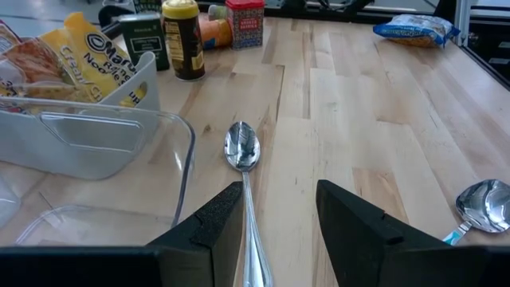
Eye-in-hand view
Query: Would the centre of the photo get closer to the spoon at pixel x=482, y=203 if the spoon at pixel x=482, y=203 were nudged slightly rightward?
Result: No
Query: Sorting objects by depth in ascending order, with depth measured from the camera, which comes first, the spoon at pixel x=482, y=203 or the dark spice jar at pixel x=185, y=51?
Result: The spoon
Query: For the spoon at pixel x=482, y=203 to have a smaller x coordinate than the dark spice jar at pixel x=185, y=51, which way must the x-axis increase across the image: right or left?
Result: Left
